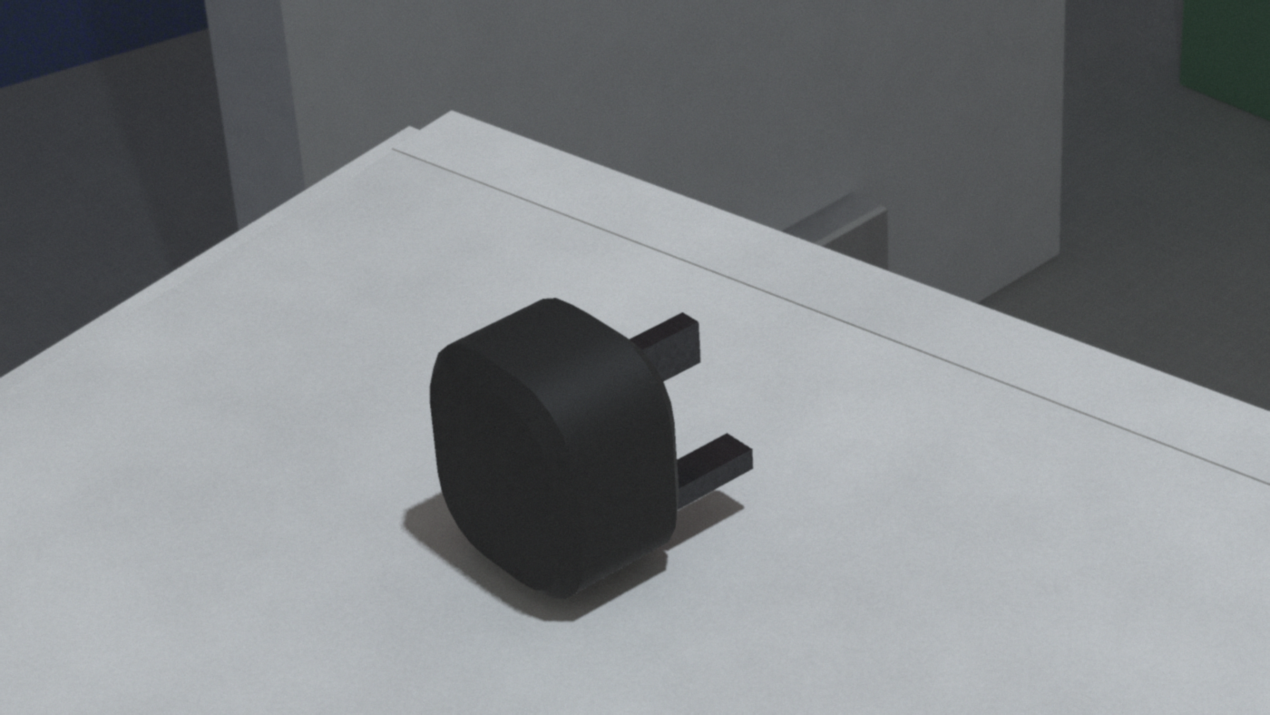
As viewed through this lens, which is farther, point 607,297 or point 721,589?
point 607,297

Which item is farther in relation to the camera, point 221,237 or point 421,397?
point 221,237

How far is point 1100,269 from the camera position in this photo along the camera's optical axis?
303.2 centimetres

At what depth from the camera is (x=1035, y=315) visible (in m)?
2.97

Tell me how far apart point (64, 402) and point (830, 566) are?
0.473 ft

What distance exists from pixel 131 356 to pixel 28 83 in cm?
297.8

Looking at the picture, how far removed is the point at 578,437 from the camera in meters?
0.48

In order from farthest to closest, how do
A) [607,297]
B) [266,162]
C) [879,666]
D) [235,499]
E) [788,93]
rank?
[788,93]
[266,162]
[607,297]
[235,499]
[879,666]

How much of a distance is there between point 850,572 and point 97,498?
0.13 metres

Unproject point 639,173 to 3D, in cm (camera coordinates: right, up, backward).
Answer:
(0.3, 15.1, -258.0)

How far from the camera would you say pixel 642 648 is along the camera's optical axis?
1.601ft

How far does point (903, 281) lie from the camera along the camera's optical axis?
570mm

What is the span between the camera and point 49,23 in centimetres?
345.4

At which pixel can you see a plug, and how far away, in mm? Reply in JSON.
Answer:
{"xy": [569, 443], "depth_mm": 475}

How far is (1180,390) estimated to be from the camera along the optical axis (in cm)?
53.7

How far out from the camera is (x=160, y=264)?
3.14 metres

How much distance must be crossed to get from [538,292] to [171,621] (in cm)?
10.8

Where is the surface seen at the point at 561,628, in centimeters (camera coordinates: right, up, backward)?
(-1.2, -4.3, -49.3)
